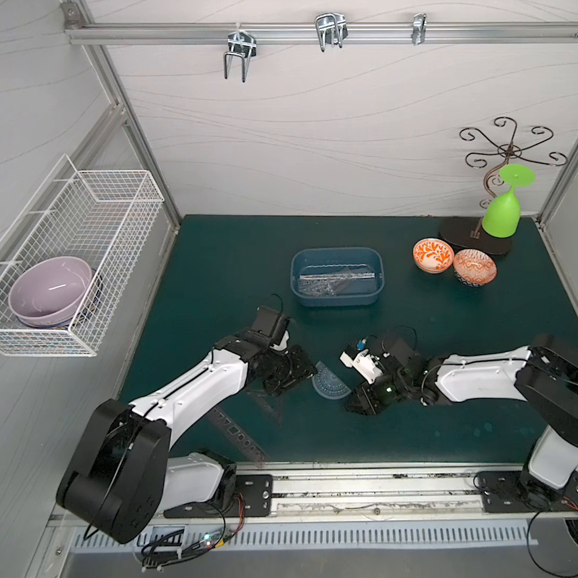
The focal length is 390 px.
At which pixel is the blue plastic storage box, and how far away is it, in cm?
(320, 276), 107.8 cm
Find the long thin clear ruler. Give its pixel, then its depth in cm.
(331, 276), 107.6 cm
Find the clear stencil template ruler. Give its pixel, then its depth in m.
(327, 285), 1.064 m
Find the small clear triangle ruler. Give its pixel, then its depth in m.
(274, 404), 0.868 m
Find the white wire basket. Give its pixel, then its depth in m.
(86, 228), 0.774 m
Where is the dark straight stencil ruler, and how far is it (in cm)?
(222, 419), 84.8 cm
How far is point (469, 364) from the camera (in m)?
0.61
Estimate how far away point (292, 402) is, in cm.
87.3
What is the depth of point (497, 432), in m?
0.83
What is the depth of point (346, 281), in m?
1.07
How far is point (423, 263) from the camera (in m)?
1.10
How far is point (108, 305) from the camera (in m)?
0.63
